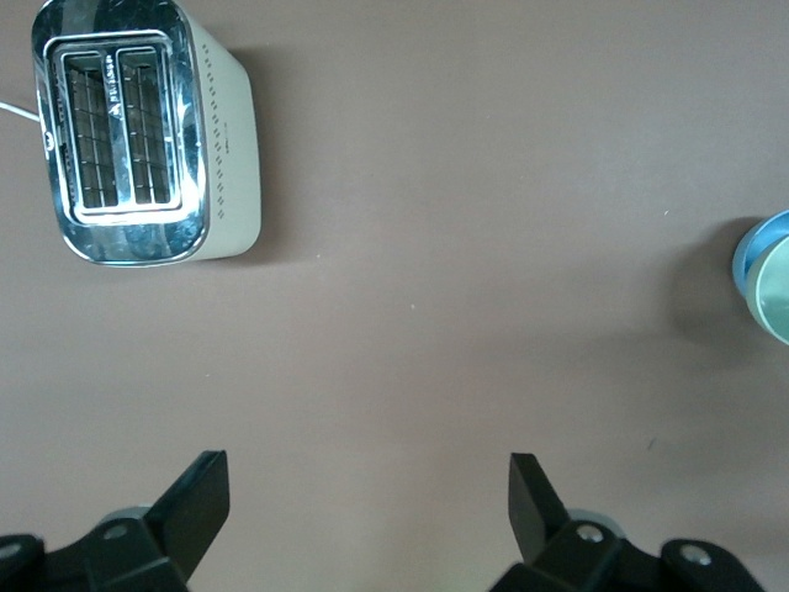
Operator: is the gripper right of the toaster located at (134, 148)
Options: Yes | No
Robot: Yes
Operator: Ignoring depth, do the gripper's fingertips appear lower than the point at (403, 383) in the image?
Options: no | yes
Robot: yes
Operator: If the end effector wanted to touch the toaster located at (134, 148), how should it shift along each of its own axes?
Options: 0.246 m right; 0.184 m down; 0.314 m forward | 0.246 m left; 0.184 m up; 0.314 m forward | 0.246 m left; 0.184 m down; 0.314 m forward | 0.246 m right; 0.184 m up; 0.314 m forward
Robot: 0.246 m left; 0.184 m up; 0.314 m forward
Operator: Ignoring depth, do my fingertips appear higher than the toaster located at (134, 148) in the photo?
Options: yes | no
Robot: no
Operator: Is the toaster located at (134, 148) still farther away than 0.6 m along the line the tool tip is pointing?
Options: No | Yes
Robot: No
